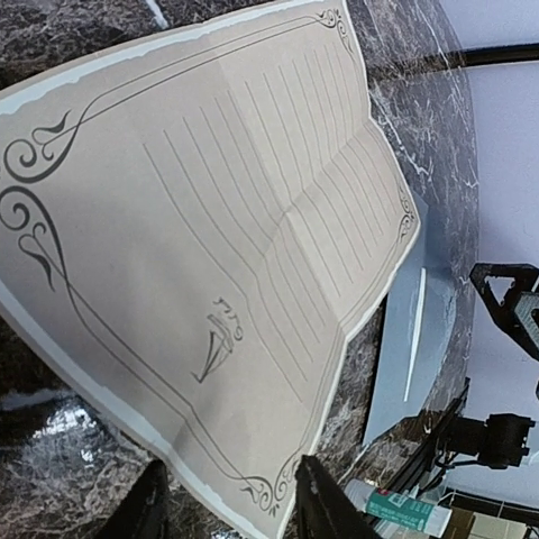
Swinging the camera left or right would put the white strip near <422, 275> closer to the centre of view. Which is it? Right
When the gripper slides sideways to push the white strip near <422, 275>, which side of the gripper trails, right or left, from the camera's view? Left
